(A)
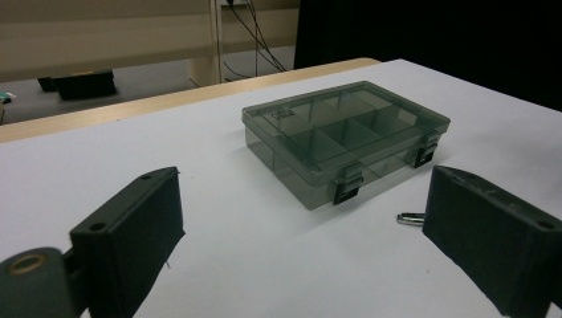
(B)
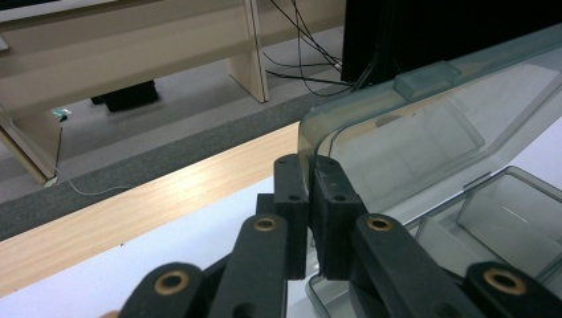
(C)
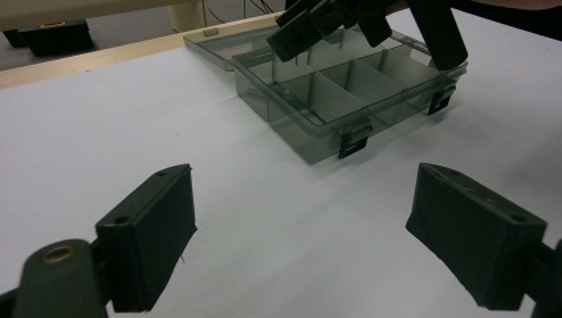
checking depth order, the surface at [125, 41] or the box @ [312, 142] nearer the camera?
box @ [312, 142]

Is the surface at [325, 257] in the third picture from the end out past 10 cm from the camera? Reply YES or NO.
YES.

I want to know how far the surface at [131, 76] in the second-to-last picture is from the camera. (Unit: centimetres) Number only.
135.3

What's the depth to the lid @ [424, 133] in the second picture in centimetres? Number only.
15.8

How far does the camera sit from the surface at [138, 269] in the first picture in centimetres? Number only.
7.0

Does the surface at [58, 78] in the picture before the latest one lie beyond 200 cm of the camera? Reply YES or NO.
NO.

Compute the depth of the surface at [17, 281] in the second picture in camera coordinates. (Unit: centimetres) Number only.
26.2

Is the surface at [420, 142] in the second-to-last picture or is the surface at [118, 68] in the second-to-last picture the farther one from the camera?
surface at [118, 68] in the second-to-last picture

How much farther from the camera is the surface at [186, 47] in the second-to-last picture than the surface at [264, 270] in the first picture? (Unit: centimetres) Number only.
118.1

